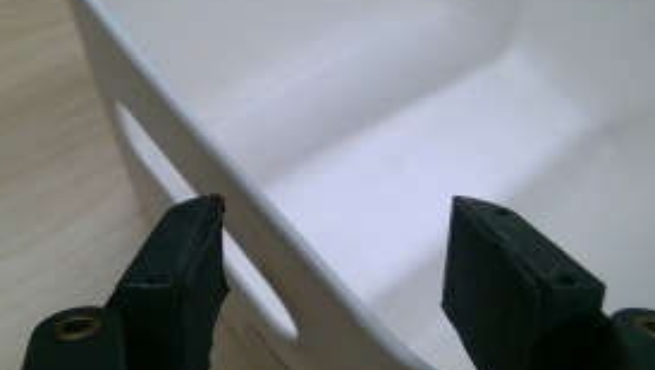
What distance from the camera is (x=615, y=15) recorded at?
297mm

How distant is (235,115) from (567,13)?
0.672ft

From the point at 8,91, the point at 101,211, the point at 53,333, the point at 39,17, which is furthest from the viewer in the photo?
the point at 39,17

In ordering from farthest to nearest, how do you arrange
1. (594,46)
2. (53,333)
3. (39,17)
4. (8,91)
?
(594,46), (39,17), (8,91), (53,333)

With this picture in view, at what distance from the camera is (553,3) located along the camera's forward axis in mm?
322

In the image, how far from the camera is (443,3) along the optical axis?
32.5cm

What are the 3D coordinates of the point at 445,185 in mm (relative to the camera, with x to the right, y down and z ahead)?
(62, 0, 281)

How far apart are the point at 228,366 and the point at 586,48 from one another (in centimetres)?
26.9

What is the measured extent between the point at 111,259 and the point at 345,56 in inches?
6.70

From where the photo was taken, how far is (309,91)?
0.948 ft

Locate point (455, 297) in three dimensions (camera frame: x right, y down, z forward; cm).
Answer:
(2.6, 2.3, 10.6)

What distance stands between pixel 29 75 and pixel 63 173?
65 mm

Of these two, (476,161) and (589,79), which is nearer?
(476,161)

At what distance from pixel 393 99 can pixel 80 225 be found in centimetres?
17.9

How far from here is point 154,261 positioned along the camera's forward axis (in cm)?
7.7

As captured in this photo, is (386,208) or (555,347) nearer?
(555,347)

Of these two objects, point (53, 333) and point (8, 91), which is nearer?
point (53, 333)

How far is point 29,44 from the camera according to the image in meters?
0.276

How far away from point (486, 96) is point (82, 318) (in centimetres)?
29.1

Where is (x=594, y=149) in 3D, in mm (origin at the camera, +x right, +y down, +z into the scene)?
(153, -20, 310)

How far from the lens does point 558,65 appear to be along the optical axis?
1.074 feet

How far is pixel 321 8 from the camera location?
28.2 centimetres

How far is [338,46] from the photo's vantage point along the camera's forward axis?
0.991 ft
